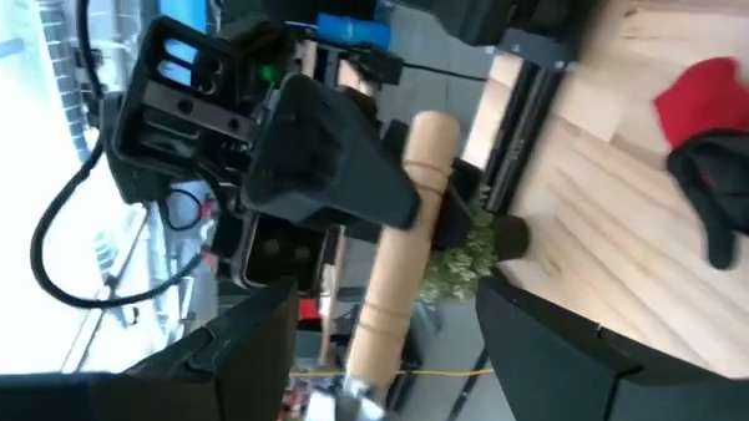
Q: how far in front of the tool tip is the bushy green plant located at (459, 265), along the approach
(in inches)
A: 14.4 inches
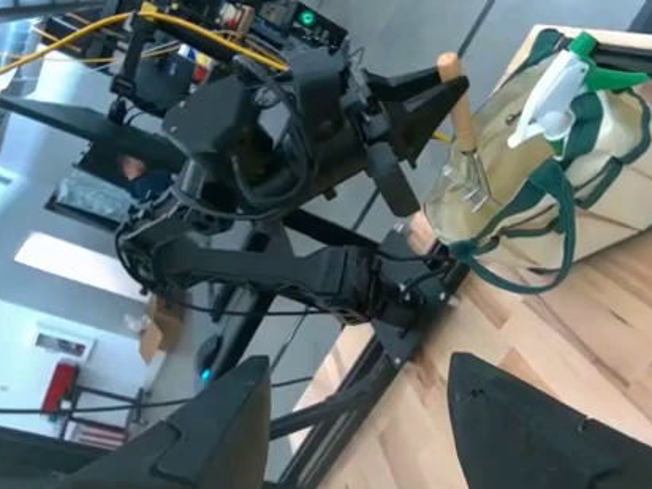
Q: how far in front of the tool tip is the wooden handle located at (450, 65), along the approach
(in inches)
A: 13.7 inches
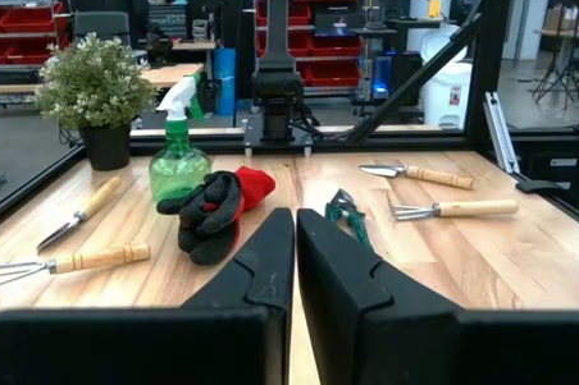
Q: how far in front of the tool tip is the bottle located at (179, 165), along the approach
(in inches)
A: 15.3 inches
